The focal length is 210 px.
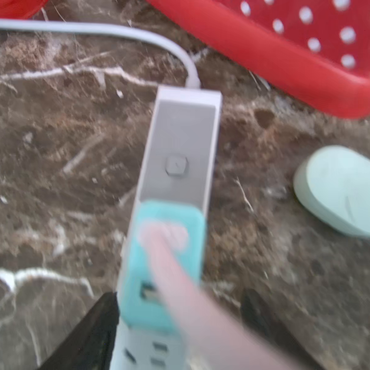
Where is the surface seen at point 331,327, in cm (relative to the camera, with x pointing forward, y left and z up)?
(13.1, -9.1, -8.3)

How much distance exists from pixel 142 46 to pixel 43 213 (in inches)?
6.21

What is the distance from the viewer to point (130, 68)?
182 millimetres

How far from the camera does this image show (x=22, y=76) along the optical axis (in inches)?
7.25

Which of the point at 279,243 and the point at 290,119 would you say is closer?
the point at 279,243

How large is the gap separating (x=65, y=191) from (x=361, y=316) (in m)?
0.216

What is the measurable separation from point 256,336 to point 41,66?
0.809 feet

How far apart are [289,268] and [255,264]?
23mm

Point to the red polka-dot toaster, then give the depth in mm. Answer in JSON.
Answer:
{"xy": [316, 58], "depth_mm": 130}

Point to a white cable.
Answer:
[119,29]

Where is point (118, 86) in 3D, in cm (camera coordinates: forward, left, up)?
(17.8, 5.9, 8.0)

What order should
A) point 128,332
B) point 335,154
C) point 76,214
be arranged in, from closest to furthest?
point 128,332
point 335,154
point 76,214

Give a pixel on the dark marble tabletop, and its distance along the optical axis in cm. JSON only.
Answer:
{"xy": [13, 143], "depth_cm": 16.9}

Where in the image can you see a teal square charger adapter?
[192, 230]

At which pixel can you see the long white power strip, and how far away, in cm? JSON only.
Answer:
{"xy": [182, 134], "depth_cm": 13.1}

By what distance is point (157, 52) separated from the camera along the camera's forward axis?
185mm

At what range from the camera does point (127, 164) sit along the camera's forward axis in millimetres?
161

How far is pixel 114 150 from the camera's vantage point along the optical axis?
0.164 meters

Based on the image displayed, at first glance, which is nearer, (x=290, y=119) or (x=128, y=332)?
(x=128, y=332)

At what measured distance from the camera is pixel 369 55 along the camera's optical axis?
0.115 m

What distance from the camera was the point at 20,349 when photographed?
13.4 centimetres

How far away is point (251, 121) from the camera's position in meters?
0.166
